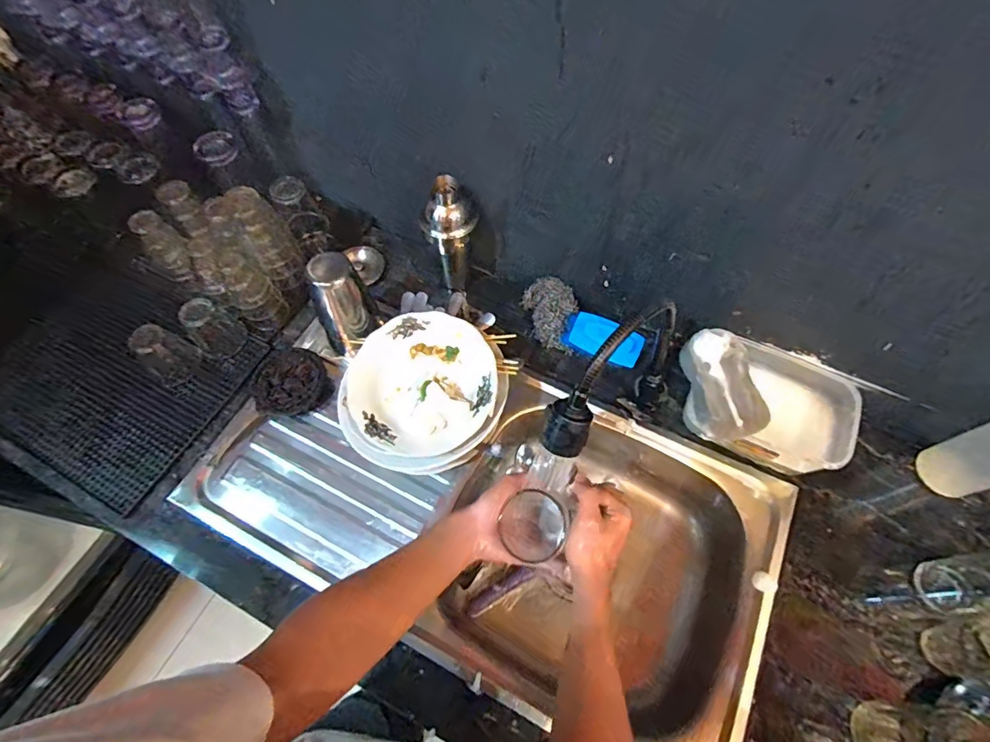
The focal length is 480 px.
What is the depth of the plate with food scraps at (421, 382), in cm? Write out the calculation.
Endpoints: (337, 392), (505, 392)
Actual size ≈ 21.1 cm
Size in the image = 505 - 337 = 168 px
Distance = focal length * actual size / size in the image = 480 * 21.1 / 168 = 60.3 cm
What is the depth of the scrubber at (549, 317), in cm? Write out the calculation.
Endpoints: (549, 276), (549, 348)
Actual size ≈ 11.3 cm
Size in the image = 348 - 276 = 72 px
Distance = focal length * actual size / size in the image = 480 * 11.3 / 72 = 75.3 cm
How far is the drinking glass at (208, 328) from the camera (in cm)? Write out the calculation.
Endpoints: (182, 304), (240, 349)
Actual size ≈ 11.0 cm
Size in the image = sqrt((240 - 182)^2 + (349 - 304)^2) = 73 px
Distance = focal length * actual size / size in the image = 480 * 11.0 / 73 = 72.3 cm
